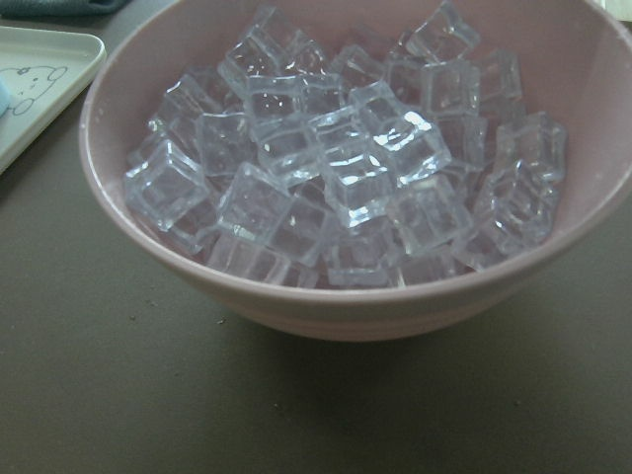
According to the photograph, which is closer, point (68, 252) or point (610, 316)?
point (610, 316)

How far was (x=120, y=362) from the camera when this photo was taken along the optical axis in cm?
21.1

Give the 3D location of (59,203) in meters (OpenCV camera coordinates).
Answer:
(-0.153, -0.021, 0.273)

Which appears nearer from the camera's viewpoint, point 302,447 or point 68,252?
point 302,447

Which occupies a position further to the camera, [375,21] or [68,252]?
[68,252]

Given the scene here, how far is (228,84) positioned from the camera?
0.207m

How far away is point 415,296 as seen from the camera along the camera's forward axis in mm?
108

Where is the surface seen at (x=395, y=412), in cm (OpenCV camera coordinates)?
(3.2, 7.0, 18.7)

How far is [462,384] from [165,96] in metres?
0.175

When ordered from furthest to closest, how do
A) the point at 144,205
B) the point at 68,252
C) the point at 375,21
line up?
1. the point at 68,252
2. the point at 375,21
3. the point at 144,205

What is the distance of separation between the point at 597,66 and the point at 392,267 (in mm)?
110

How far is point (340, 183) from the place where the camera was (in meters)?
0.175

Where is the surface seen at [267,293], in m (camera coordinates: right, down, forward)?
(-0.012, 0.013, 0.108)

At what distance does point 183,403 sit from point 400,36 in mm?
201

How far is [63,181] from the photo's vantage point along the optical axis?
28.4 cm

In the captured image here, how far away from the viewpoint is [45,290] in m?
0.238

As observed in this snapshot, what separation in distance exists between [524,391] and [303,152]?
0.132m

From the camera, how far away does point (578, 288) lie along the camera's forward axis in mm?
211

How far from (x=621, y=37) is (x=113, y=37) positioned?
0.365 metres

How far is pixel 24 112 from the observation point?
32.6 centimetres

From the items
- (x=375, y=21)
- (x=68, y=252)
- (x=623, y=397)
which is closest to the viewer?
(x=623, y=397)

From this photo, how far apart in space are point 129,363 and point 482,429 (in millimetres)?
154

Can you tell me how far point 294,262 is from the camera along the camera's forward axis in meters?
0.164
